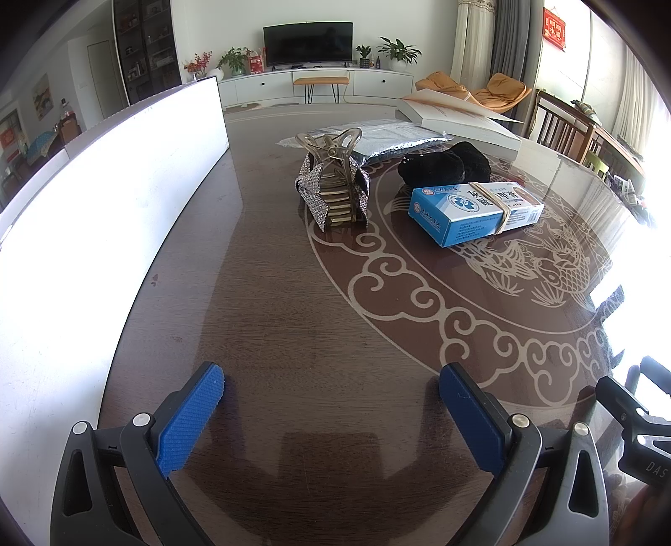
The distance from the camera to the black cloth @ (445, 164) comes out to 17 centimetres.
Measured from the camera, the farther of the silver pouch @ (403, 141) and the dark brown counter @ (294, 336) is the silver pouch.
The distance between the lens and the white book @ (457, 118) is 32 centimetres.
